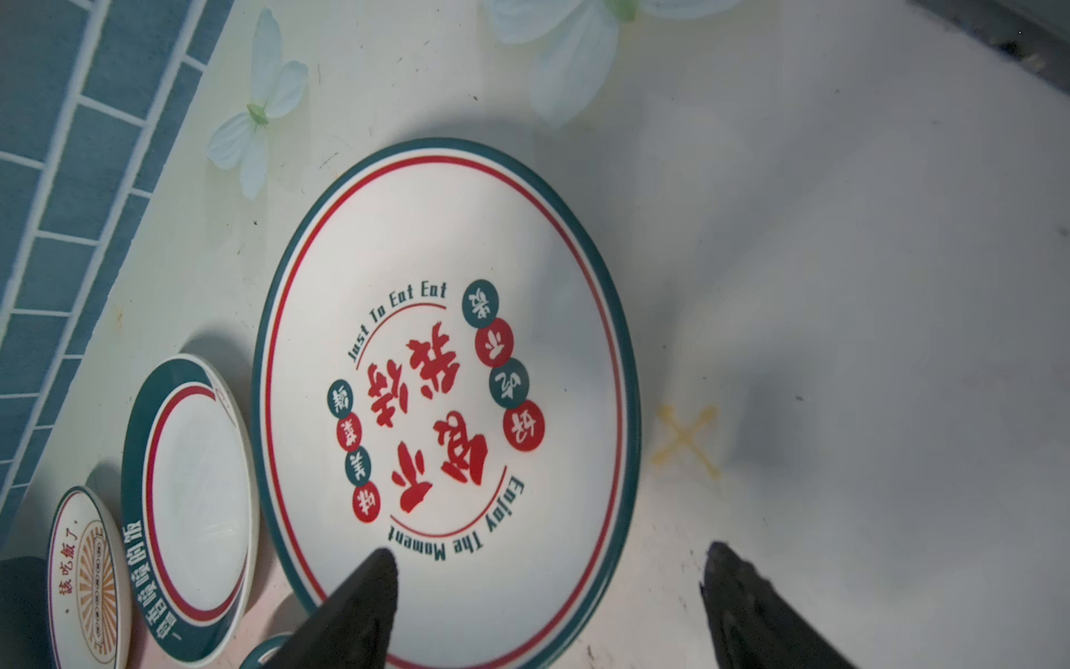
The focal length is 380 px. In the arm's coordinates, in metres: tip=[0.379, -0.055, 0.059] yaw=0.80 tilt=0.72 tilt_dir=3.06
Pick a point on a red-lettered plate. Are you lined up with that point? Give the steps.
Red-lettered plate: at (445, 377)
Where the gripper would land if lowered straight down: (599, 512)
Error right in the image ≈ -0.072 m
Error up in the image ≈ 0.044 m
Image right, in the arm's axes = (cos(yaw), sin(yaw)) = (cos(0.80), sin(0.80)) = (0.697, 0.717)
Image up, in the arm's axes = (-sin(yaw), cos(yaw)) = (-0.717, 0.697)
Move = error right × image right + error up × image up = -0.072 × (0.697, 0.717) + 0.044 × (-0.717, 0.697) = (-0.082, -0.021) m
Goal = tip + move = (0.379, -0.055) + (-0.082, -0.021) = (0.297, -0.076) m
Distance to move = √((-0.082)² + (-0.021)²) = 0.085 m
Lined up (within 0.02 m)? 0.085 ≥ 0.02, so no
